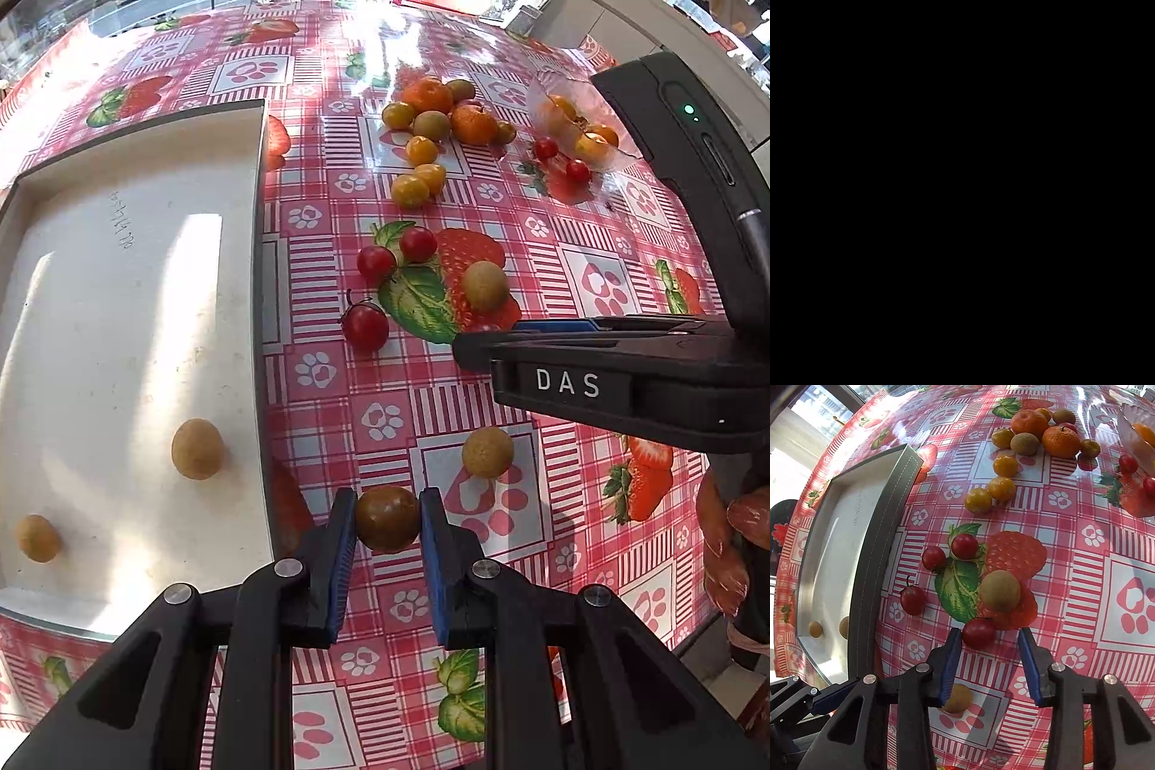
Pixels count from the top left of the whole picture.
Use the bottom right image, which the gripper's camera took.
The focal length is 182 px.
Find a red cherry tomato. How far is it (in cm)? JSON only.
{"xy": [978, 632], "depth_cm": 12.1}
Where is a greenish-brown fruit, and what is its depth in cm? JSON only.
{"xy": [1000, 591], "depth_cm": 11.4}
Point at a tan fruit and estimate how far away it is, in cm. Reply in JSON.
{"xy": [958, 699], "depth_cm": 11.9}
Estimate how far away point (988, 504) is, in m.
0.13
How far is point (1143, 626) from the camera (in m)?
0.10
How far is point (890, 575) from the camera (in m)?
0.16
